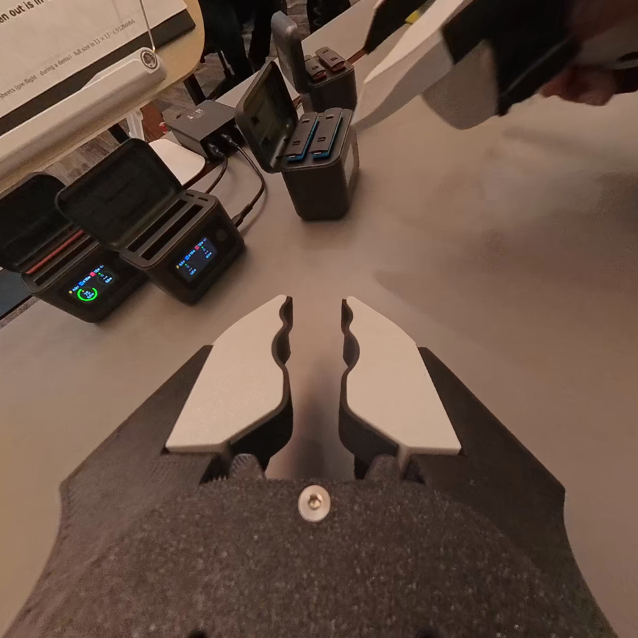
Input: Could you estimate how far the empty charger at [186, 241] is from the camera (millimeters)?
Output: About 189 mm from the camera.
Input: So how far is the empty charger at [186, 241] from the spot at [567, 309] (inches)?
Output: It comes to 9.4 in.
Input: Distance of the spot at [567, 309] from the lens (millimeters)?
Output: It's roughly 148 mm from the lens.
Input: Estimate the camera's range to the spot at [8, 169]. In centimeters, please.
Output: About 19.8 cm from the camera.
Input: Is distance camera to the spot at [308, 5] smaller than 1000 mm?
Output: no
